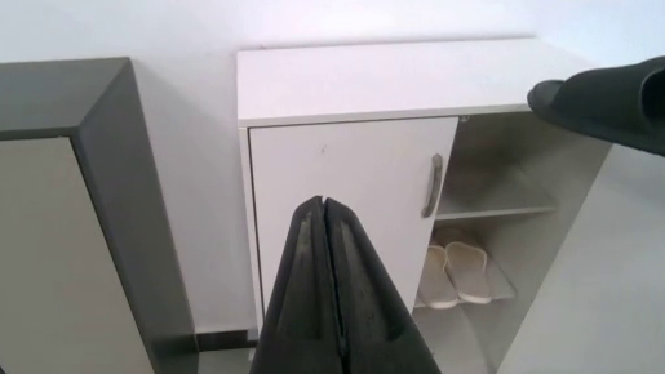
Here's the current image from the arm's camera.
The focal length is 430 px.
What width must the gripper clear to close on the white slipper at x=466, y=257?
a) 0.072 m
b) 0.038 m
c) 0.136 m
a) 0.072 m
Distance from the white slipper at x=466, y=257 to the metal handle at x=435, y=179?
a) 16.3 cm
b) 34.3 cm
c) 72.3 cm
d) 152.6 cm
b) 34.3 cm
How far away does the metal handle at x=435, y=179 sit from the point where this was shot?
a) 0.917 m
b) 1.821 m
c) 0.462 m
c) 0.462 m
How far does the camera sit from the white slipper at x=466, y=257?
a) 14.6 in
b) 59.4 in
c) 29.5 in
c) 29.5 in
